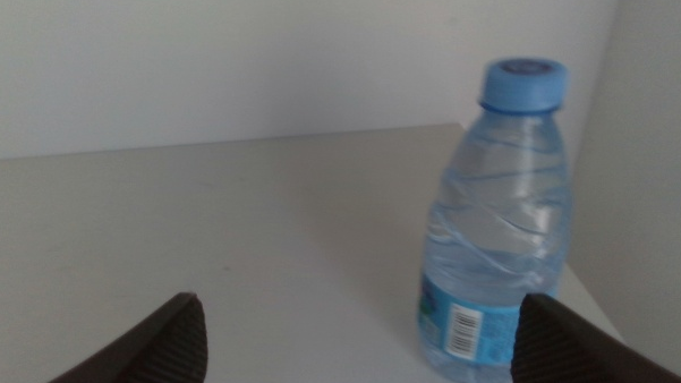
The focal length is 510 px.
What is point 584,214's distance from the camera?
1.975ft

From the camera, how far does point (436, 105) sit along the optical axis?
1.833ft

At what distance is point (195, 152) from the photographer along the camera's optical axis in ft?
1.747

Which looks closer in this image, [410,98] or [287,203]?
[287,203]

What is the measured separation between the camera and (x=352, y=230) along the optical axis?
409 mm

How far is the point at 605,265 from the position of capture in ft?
1.873

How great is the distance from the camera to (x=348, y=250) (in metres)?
0.386

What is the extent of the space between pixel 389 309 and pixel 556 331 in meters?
0.240

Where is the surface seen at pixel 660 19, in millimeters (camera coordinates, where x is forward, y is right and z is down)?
(465, 287, -154)

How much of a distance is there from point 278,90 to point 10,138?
0.896ft

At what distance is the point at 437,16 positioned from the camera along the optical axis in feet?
1.639

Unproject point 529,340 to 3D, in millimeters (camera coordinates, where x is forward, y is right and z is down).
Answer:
(110, 40, 32)

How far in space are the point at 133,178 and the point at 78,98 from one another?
0.099 meters

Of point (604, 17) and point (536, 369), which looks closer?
point (536, 369)

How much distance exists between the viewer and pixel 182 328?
101mm

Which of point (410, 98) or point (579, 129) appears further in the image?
point (579, 129)

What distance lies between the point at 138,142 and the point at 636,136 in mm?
500

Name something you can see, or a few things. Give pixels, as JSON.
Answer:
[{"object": "small clear water bottle", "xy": [500, 230]}]
